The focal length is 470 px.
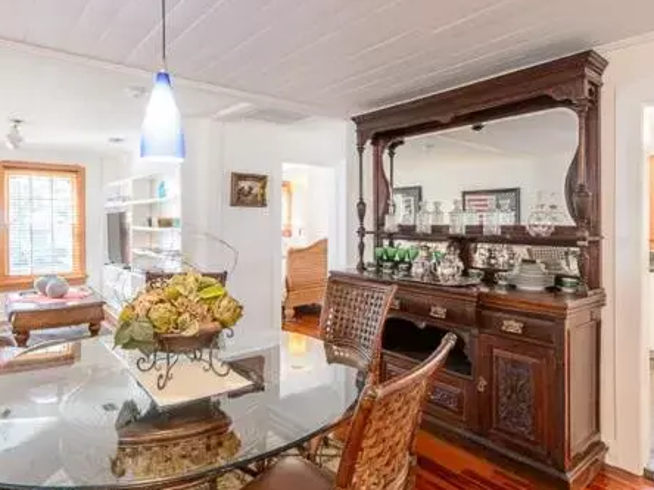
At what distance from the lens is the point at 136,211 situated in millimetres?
5765

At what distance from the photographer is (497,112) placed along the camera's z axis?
2.99 metres

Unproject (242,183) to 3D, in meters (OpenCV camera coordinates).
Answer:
(-0.86, -0.62, 4.73)

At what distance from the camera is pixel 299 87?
10.6 ft

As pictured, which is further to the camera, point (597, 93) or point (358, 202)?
point (358, 202)

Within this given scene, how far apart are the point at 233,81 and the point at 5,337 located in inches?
97.6

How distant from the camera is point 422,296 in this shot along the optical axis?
2.86m

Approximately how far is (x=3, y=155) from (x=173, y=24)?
531 cm

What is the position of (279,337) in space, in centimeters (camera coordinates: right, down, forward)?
(-26, 49, 246)

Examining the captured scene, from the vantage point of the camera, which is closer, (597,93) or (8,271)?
(597,93)

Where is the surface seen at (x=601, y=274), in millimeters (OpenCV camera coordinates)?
(1486, 163, 2578)

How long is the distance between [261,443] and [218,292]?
592 millimetres

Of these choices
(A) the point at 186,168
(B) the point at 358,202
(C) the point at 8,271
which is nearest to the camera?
(B) the point at 358,202

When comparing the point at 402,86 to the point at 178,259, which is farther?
the point at 178,259

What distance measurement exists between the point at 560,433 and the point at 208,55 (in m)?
2.66

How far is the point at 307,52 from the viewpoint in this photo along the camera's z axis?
102 inches

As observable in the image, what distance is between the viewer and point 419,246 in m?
3.51

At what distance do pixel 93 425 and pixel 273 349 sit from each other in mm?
972

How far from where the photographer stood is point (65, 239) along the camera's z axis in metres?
6.64

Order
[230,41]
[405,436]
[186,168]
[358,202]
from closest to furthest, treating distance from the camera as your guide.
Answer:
[405,436] → [230,41] → [358,202] → [186,168]

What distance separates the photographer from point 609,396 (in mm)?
2547

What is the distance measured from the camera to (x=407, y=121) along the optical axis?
3.32m

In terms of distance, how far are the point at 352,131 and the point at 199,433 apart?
320 cm
